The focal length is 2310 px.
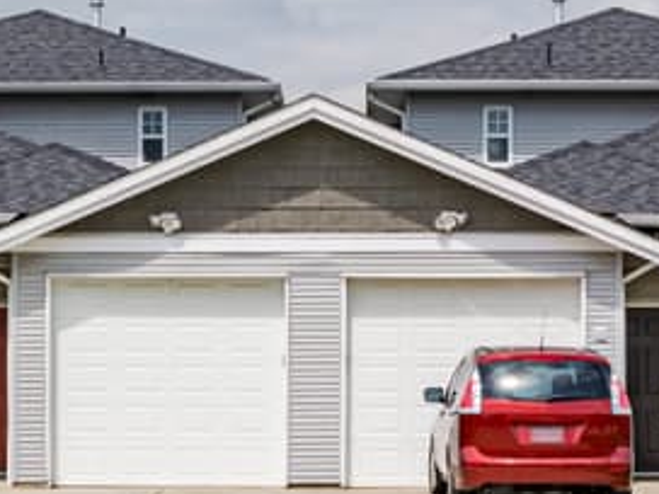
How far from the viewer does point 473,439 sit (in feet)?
70.4

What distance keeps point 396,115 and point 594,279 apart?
1366 cm

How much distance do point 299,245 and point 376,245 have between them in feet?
2.80

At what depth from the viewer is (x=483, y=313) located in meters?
25.7

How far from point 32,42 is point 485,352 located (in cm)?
1765

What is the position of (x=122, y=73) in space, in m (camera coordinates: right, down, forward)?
(-3.24, -2.71, 36.00)

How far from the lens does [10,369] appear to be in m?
25.6

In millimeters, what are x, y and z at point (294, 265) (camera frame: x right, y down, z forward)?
(-390, 200, 25524)

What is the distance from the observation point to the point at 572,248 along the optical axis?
25495mm

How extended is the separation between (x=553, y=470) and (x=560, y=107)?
52.3 ft

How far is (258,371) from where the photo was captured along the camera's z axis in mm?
25750

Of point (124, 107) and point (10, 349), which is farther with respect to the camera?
point (124, 107)

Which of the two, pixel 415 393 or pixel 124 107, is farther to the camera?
pixel 124 107

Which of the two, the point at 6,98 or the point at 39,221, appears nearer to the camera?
the point at 39,221

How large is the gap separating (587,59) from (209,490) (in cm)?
1428

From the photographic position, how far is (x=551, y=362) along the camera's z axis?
2169cm

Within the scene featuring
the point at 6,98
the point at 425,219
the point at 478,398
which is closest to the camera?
the point at 478,398

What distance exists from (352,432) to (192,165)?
3430 mm

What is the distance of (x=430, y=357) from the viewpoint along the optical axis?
2566 cm

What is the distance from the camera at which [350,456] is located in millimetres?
25534

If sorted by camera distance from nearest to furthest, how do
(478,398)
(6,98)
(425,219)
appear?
(478,398), (425,219), (6,98)

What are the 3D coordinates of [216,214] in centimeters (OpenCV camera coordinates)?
(-125, -36, 2556)

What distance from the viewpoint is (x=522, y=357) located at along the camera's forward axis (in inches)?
852
